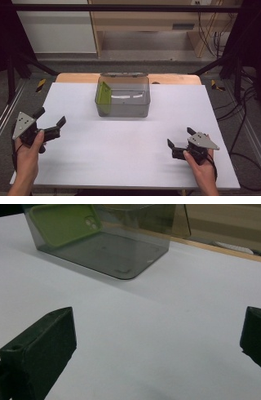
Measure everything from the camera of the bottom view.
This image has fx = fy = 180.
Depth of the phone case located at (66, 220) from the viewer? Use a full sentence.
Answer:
From the viewpoint of this photo, the phone case located at (66, 220) is 26.2 cm away.
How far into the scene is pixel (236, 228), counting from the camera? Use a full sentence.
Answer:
In camera coordinates, pixel (236, 228) has a depth of 117.2 cm.
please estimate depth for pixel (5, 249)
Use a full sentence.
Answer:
From where the picture was taken, pixel (5, 249) is about 35.5 cm away.
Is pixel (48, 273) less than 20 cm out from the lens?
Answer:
no
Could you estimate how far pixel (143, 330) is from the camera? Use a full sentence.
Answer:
Pixel (143, 330) sits 19.2 cm from the camera.
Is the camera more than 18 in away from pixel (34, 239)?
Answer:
no
